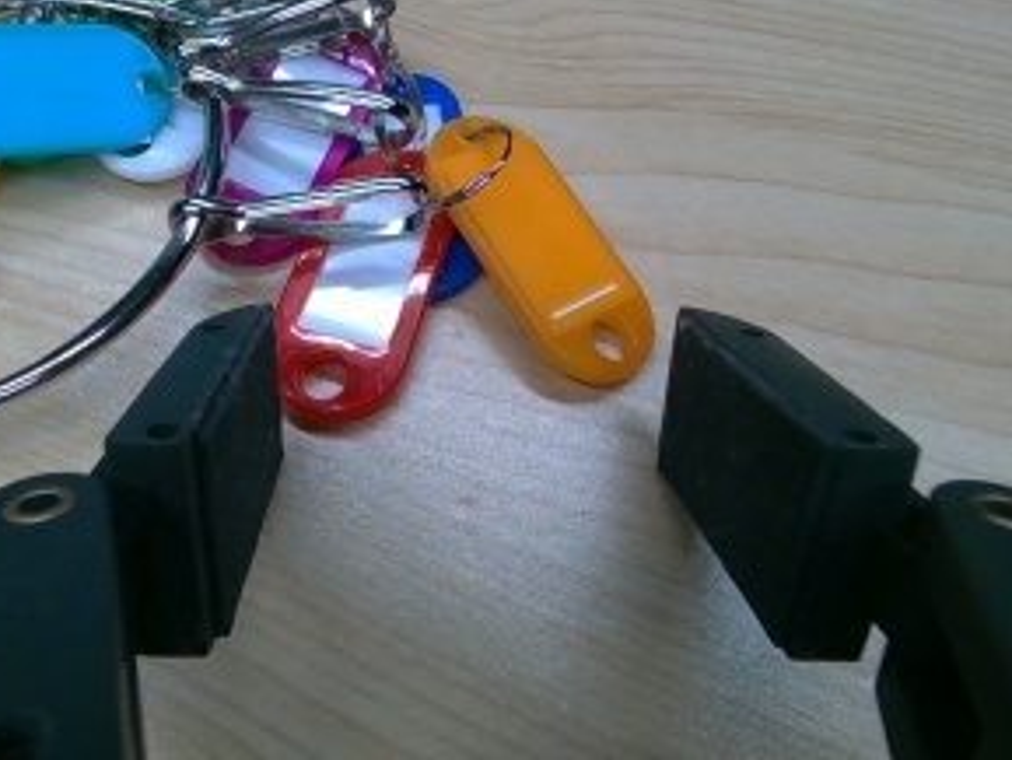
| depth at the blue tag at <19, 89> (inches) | 5 |
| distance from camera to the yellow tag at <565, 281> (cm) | 11 |
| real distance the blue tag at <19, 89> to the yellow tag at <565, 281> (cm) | 9 |
